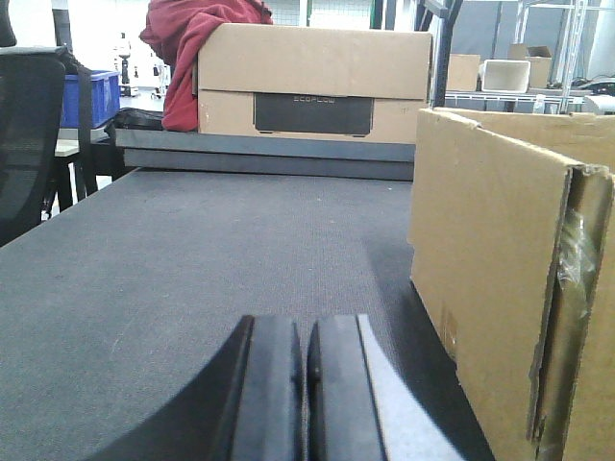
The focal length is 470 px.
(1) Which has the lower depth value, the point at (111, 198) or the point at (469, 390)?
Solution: the point at (469, 390)
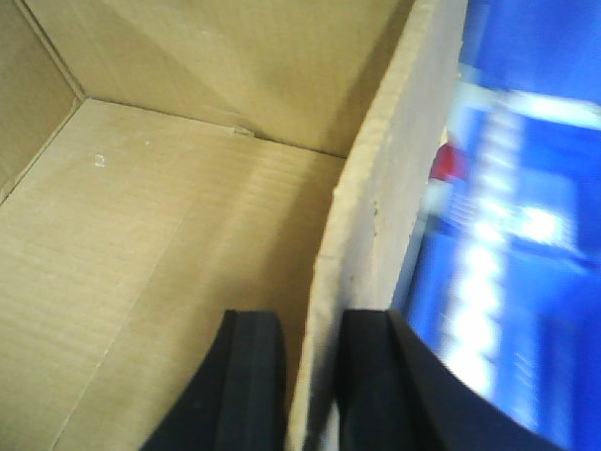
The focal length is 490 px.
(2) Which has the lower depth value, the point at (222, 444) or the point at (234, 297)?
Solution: the point at (222, 444)
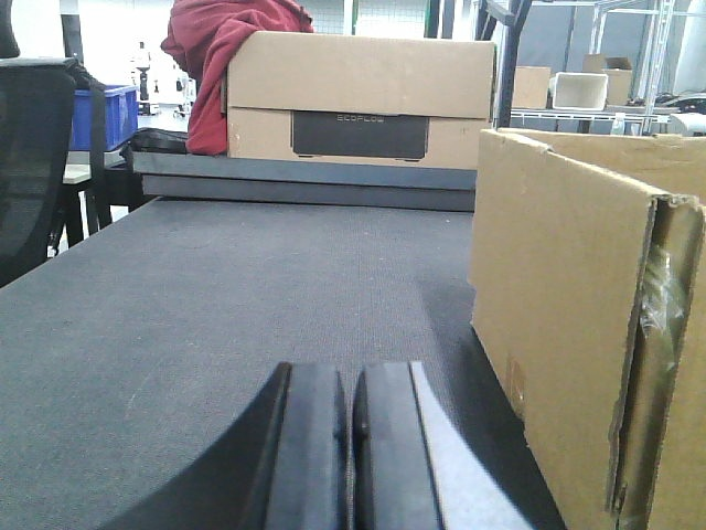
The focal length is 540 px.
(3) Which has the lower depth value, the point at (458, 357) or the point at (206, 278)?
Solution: the point at (458, 357)
